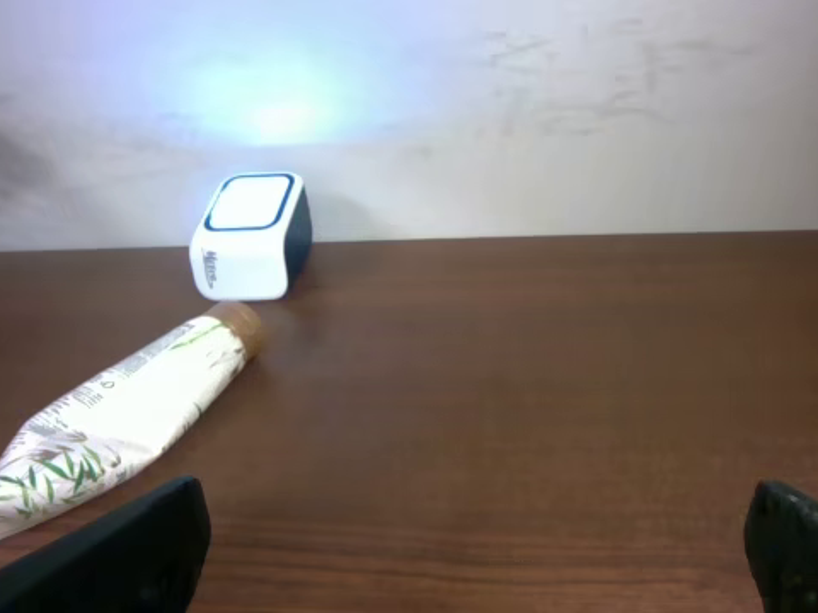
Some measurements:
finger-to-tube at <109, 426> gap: 31.7 cm
